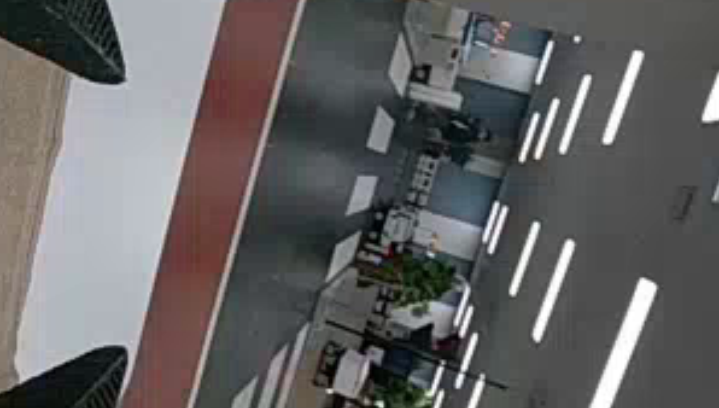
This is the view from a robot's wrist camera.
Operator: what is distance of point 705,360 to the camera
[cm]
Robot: 286.2
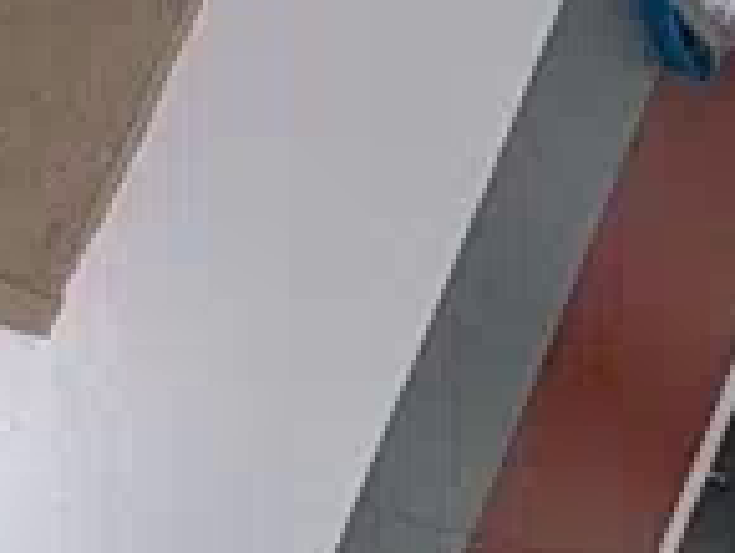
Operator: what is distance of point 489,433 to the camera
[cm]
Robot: 220.6
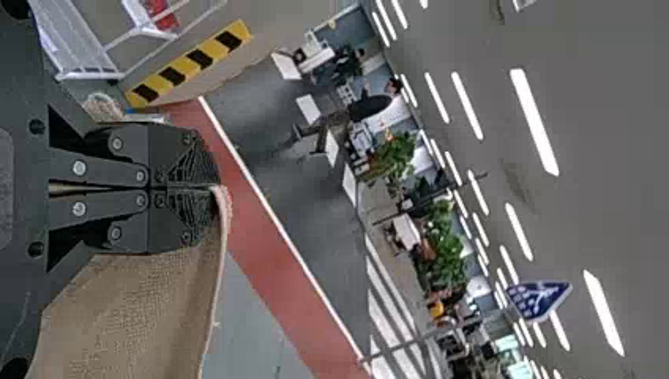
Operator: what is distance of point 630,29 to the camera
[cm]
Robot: 195.1
